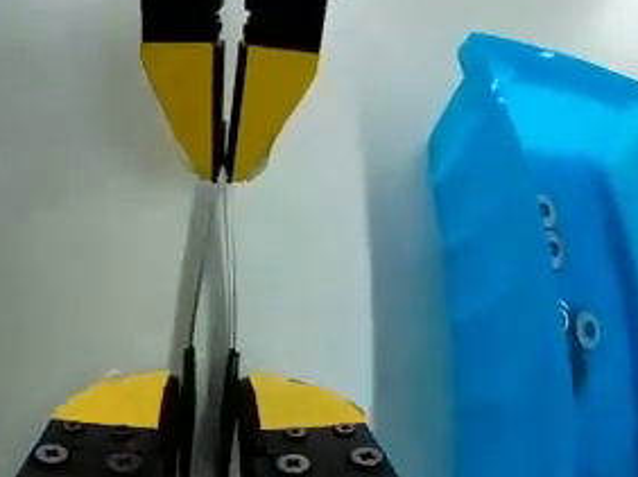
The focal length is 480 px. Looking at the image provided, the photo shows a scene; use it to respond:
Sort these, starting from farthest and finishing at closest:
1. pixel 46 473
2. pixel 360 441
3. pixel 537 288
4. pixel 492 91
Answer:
pixel 492 91 > pixel 537 288 > pixel 360 441 > pixel 46 473

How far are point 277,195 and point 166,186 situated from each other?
0.038 meters

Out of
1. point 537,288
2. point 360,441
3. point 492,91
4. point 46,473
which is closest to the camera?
point 46,473

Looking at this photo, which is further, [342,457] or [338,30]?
[338,30]

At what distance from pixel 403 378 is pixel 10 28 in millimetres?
215

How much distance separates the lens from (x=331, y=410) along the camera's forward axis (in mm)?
98

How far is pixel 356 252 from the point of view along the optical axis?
0.160m

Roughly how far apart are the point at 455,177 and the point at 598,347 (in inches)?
3.67

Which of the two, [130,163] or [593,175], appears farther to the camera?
[593,175]

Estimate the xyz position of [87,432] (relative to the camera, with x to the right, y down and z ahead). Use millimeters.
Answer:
(-41, 38, 77)

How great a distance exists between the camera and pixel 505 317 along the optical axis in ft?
0.409

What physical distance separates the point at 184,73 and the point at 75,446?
0.098 metres

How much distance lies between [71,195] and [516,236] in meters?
0.137

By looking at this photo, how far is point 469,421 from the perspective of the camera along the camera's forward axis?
0.437 feet

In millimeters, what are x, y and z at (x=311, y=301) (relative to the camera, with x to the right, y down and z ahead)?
(-2, 20, 148)

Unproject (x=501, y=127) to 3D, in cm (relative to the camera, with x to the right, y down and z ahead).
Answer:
(5.5, -3.0, 13.1)

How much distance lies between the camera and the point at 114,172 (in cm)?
15.0

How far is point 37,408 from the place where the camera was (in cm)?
11.2

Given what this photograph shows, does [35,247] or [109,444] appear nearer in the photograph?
[109,444]

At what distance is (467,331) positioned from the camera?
0.145 m

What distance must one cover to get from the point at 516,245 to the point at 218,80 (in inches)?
3.74

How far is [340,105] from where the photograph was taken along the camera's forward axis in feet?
0.617

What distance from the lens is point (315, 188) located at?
16.7 cm
